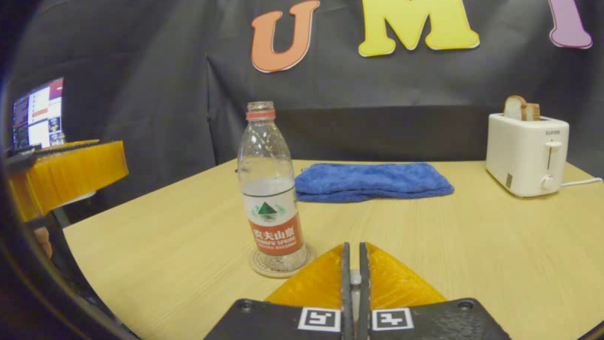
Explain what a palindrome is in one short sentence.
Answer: A palindrome is a word or phrase that reads the same forwards and backwards.
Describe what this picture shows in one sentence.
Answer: A clear plastic bottle, a folded blue towel and a white toaster holding bread sit on a light wooden table, with a gripper in front and colourful letters on a black backdrop.
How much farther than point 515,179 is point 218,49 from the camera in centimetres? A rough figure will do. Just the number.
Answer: 56
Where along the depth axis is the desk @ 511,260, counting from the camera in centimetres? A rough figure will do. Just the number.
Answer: 20
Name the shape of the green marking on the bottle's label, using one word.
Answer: Triangle
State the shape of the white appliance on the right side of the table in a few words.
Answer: Boxy with rounded edges
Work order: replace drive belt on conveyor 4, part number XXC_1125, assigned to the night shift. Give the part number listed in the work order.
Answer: XXC_1125
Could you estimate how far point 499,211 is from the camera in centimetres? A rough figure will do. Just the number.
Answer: 31
